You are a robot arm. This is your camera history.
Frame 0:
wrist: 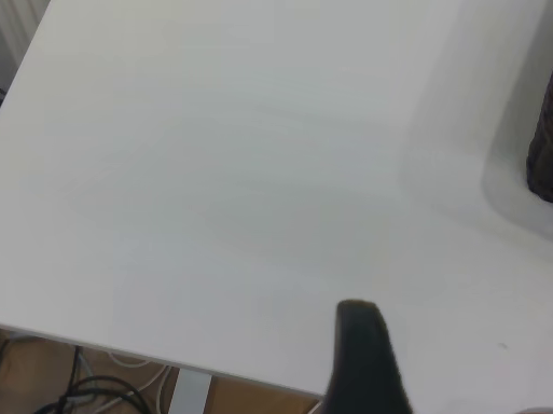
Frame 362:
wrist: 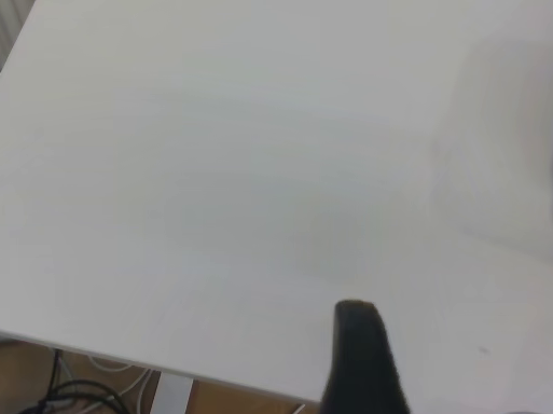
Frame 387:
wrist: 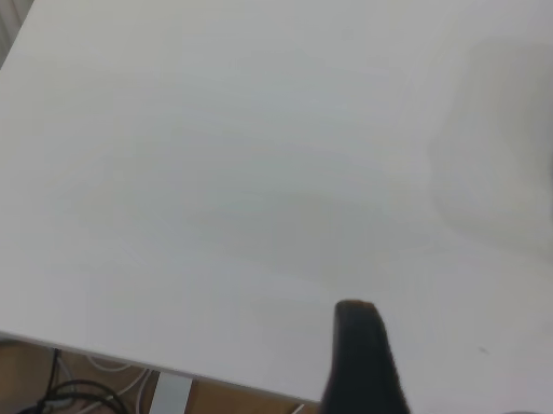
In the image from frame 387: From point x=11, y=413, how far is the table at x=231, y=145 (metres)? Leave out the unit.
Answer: 0.887
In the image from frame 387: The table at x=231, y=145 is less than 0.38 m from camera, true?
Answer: Nope.
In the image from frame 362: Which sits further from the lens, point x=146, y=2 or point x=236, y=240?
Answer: point x=146, y=2
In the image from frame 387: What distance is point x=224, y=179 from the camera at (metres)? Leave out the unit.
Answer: 0.526
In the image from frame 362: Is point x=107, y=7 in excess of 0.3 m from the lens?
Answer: Yep.
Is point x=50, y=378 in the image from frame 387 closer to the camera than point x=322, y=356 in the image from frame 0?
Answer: Nope.
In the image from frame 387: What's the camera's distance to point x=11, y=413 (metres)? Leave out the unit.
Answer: 1.187
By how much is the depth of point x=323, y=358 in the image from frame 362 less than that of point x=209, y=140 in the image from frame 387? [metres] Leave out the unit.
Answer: 0.071
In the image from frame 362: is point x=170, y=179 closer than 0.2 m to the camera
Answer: Nope.
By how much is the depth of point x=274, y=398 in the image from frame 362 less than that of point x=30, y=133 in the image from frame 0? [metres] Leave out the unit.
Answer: 0.075
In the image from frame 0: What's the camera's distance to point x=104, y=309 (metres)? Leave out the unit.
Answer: 0.475
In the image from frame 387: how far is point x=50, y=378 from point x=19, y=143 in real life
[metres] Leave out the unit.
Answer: 0.803
